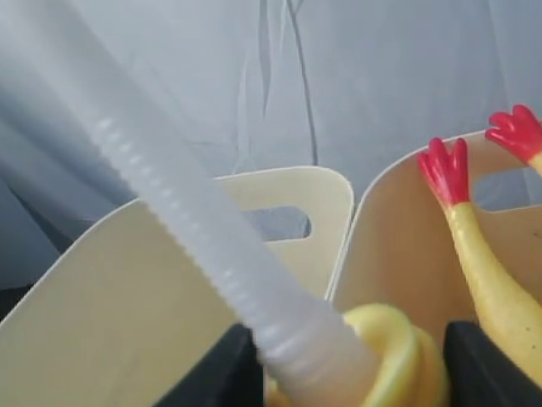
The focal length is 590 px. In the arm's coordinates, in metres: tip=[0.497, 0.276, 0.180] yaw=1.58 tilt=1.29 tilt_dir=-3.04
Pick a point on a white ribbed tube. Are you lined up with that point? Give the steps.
White ribbed tube: at (197, 233)
Going straight down, the gripper lands at: (350, 364)
Offset right in the picture ≈ -0.015 m
Offset up in the picture ≈ 0.001 m
Picture right, in the arm's axes = (cos(yaw), sin(yaw)) = (cos(1.58), sin(1.58)) = (-0.009, 1.000)
Picture up, in the arm's axes = (-sin(yaw), cos(yaw)) = (-1.000, -0.009)
Move = offset right * picture right + offset up * picture up = -0.015 * (-0.009, 1.000) + 0.001 * (-1.000, -0.009) = (-0.001, -0.015) m
New position = tip + move = (0.497, 0.276) + (-0.001, -0.015) = (0.496, 0.261) m
Distance to move = sqrt((-0.001)^2 + (-0.015)^2) = 0.015 m
Lined up (within 0.02 m)? 0.015 < 0.02, so yes
